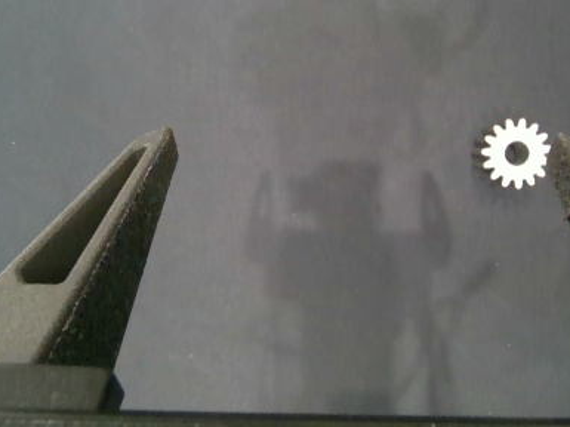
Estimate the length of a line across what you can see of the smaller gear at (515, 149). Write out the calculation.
Actual size ≈ 4.2 cm
Endpoints: (507, 185), (522, 119)
Size in pixels = √((522 - 507)² + (185 - 119)²) = 68 px
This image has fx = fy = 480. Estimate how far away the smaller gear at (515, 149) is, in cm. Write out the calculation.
Depth = focal length × actual size / size in pixels = 480 × 4.2 / 68 = 29.6 cm
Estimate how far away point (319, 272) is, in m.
0.323
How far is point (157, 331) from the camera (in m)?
0.328
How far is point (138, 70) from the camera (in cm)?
32.7
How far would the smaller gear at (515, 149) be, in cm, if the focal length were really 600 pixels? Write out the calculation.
Depth = focal length × actual size / size in pixels = 600 × 4.2 / 68 = 37.1 cm
